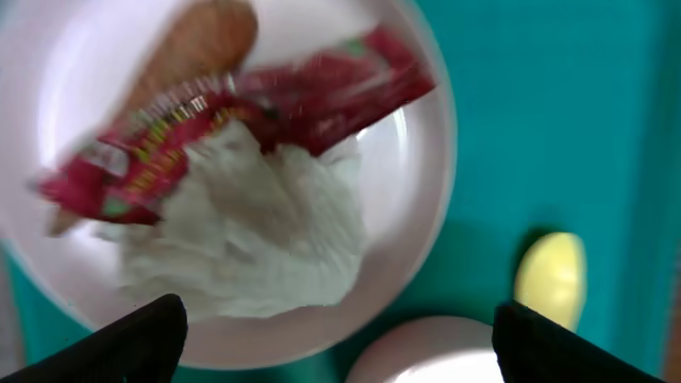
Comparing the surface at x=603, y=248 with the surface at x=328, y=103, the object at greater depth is the surface at x=603, y=248.
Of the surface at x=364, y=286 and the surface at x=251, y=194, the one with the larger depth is the surface at x=364, y=286.
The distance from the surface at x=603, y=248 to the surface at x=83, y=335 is 26.5 cm.
